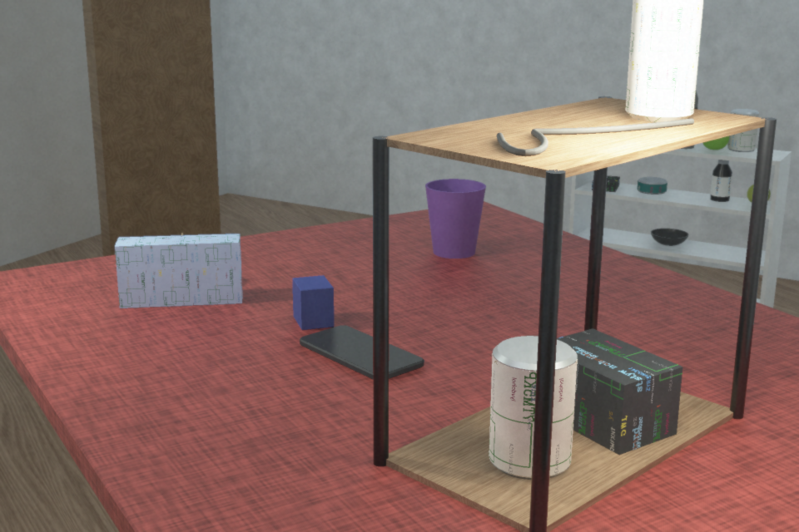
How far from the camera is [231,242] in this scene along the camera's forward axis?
137.3cm

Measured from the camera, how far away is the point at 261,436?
3.397ft

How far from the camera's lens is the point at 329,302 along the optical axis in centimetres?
130.8

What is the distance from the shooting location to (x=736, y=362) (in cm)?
106.3

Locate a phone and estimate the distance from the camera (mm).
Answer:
[358, 351], 1224 mm

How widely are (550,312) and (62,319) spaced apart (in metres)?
0.761

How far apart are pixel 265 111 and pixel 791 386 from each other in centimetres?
445.0

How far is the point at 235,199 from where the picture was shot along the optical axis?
550.6cm

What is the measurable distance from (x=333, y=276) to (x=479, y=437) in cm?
53.9

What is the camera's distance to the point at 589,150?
0.846 meters

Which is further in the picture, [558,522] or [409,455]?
[409,455]

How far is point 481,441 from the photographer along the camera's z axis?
101.3cm

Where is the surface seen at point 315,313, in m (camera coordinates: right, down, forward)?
(-0.103, 0.058, 1.306)

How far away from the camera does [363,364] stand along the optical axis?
1186 millimetres

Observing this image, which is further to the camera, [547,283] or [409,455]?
[409,455]

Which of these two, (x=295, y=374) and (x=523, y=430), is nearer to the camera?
(x=523, y=430)

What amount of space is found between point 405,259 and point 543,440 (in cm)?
77.9

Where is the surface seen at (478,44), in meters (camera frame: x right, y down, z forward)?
(0.348, -0.971, 4.698)
